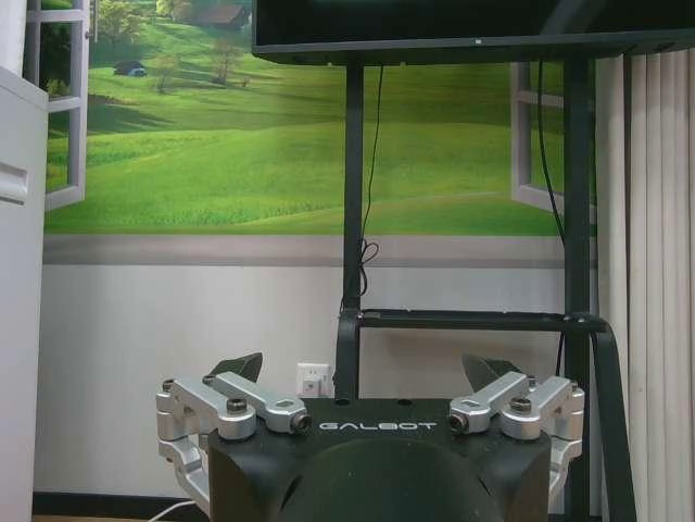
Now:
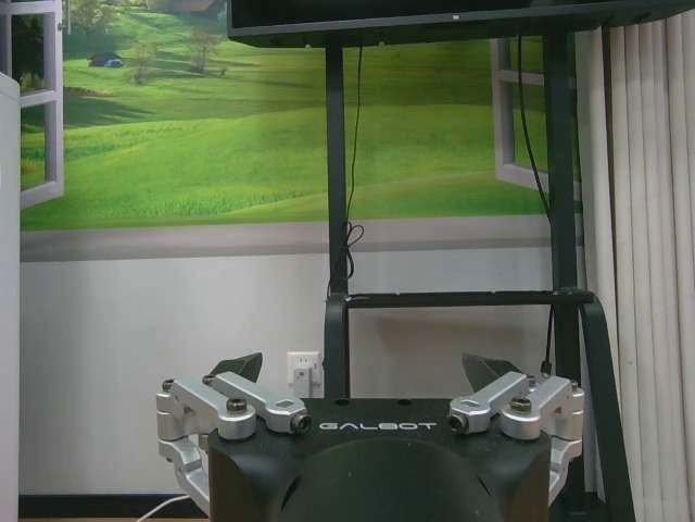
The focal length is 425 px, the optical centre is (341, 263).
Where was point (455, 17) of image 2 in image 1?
[477, 42]
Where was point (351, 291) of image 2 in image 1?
[363, 307]
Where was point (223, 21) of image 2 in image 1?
[246, 34]
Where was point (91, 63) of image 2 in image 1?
[116, 71]
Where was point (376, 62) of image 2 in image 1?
[395, 79]
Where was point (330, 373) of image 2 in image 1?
[340, 387]
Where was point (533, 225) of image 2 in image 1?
[547, 247]
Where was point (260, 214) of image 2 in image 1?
[275, 226]
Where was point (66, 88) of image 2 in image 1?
[91, 95]
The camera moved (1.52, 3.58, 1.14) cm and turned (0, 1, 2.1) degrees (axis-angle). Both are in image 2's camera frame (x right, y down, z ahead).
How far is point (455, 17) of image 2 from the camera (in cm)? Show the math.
In image 1: (477, 42)
Lens distortion: small
Without the rotation = (477, 42) rotated by (0, -1, -2.1) degrees = (461, 38)
Disparity in y = 38 - 17 = 21 px
Pixels from centre = 38 - 263 = -225 px
Depth = (focal length * move down - pixels from centre * move ahead) / disparity = (425 * 3.58 - (-225) * 1.14) / 21 = (1521.5 - (-256.5)) / 21 = 1778 / 21 = 84.7 cm
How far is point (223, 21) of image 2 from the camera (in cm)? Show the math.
In image 1: (246, 34)
Lens distortion: small
Without the rotation = (246, 34) rotated by (0, -1, -2.1) degrees = (230, 37)
Disparity in y = 37 - 21 = 16 px
Pixels from centre = 37 - 263 = -226 px
Depth = (focal length * move down - pixels from centre * move ahead) / disparity = (425 * 3.58 - (-226) * 1.14) / 16 = (1521.5 - (-257.64)) / 16 = 1779.14 / 16 = 111.2 cm
